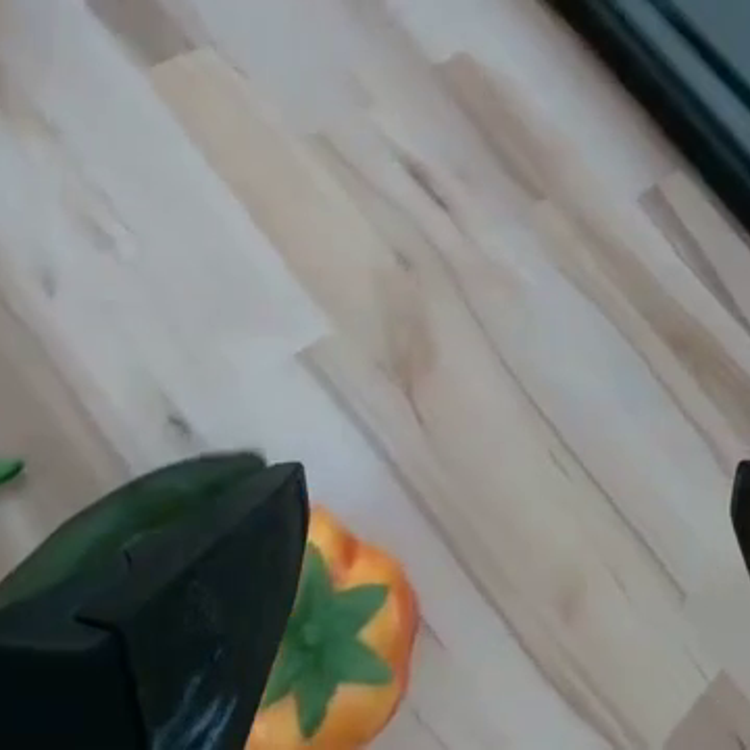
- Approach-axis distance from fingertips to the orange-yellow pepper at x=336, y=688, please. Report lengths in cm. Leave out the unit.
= 4.9
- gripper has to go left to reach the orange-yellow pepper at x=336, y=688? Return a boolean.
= true
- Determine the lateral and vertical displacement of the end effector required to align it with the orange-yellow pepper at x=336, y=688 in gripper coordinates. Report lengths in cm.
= left by 4.6, then down by 9.1
